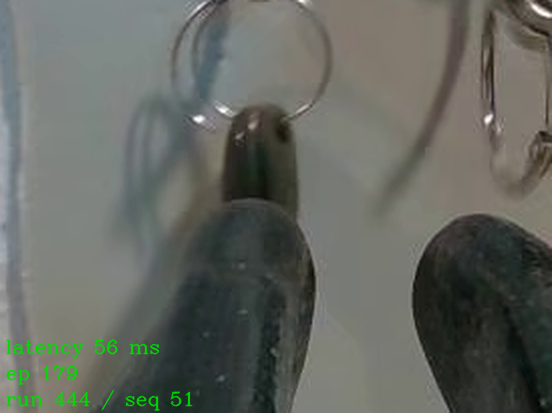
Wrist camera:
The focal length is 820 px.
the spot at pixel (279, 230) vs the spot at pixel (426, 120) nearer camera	The spot at pixel (279, 230).
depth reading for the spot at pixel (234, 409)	6 cm.
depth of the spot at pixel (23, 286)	16 cm.
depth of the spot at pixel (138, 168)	16 cm.
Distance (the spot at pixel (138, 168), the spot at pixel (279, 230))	8 cm.
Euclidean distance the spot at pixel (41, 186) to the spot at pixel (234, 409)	11 cm.
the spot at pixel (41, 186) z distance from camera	16 cm.
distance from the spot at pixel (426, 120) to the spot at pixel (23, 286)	9 cm.
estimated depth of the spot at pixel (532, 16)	14 cm.
